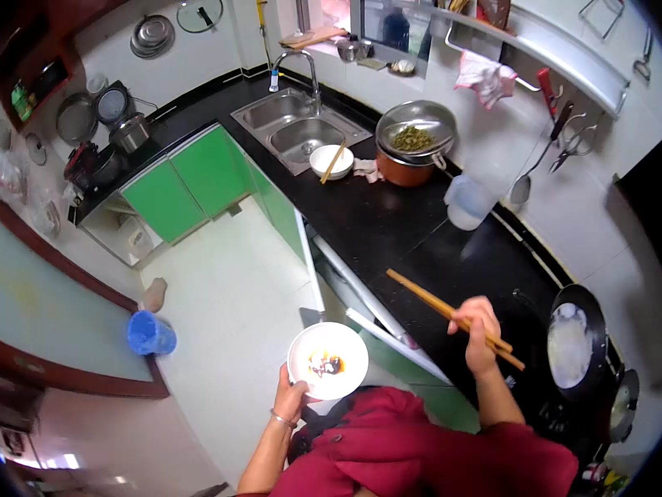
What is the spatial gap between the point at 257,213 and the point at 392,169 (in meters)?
1.204

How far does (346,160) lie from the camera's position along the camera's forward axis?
87.7cm

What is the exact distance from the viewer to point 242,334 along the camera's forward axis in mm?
1313

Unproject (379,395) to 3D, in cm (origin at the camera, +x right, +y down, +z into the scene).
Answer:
(11.2, 33.6, 50.6)

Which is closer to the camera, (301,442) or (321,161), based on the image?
(301,442)

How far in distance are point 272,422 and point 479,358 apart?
0.339 metres

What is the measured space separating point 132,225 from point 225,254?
30.36 inches

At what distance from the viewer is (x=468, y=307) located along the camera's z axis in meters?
0.301

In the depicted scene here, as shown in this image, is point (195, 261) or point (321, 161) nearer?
point (321, 161)

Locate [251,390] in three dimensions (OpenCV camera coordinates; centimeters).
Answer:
(-41.8, 76.0, 115.4)

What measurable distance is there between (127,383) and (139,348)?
10.35 inches

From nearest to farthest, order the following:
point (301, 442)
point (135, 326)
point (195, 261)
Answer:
1. point (301, 442)
2. point (135, 326)
3. point (195, 261)

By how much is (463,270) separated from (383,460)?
66.5 cm

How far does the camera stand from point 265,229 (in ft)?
5.698

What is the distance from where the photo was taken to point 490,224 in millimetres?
806

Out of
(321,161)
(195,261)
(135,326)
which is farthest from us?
(195,261)

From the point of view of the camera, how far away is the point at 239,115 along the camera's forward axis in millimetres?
1171

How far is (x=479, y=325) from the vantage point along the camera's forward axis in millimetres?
266

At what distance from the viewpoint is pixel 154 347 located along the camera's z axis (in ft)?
3.593

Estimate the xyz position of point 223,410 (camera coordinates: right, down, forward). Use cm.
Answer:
(-57.8, 88.6, 108.4)

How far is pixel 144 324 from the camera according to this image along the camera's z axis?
3.689ft

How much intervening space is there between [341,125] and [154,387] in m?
1.792
